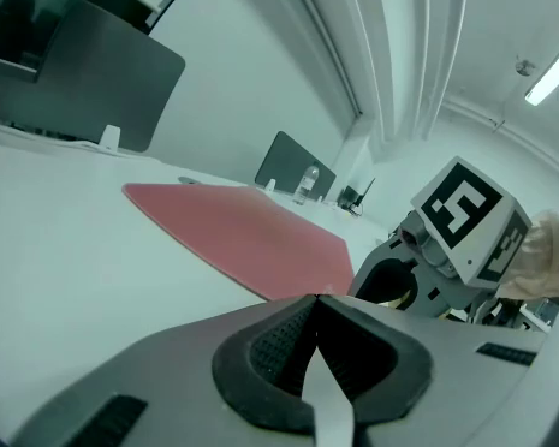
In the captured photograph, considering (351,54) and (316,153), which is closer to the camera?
(351,54)

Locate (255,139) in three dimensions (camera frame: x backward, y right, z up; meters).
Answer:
(-0.944, -0.143, 0.454)

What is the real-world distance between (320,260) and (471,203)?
0.942 ft

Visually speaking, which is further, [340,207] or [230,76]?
[340,207]

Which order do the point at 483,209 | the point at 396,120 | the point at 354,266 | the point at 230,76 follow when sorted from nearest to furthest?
1. the point at 483,209
2. the point at 354,266
3. the point at 230,76
4. the point at 396,120

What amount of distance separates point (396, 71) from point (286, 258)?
1.833 m

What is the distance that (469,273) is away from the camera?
0.077m

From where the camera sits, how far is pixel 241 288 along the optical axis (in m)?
0.196

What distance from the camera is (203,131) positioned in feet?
2.357

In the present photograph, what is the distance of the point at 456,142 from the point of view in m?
1.726

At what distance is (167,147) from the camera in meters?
0.646

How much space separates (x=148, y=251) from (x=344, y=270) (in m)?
0.322

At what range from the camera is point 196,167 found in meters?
0.790

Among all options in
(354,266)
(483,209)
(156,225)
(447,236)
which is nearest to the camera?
(483,209)

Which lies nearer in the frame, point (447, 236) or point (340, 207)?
point (447, 236)

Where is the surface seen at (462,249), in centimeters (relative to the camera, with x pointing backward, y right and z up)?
(-8.5, 12.0, -2.1)

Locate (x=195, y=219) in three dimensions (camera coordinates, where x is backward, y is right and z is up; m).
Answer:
(-0.280, -0.131, 0.005)

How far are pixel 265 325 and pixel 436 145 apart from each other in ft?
10.343

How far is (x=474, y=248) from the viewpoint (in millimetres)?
76

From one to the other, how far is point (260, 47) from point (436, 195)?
969 mm

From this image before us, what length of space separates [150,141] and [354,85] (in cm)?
160.1

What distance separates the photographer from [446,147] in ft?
5.958

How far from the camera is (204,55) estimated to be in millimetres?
523
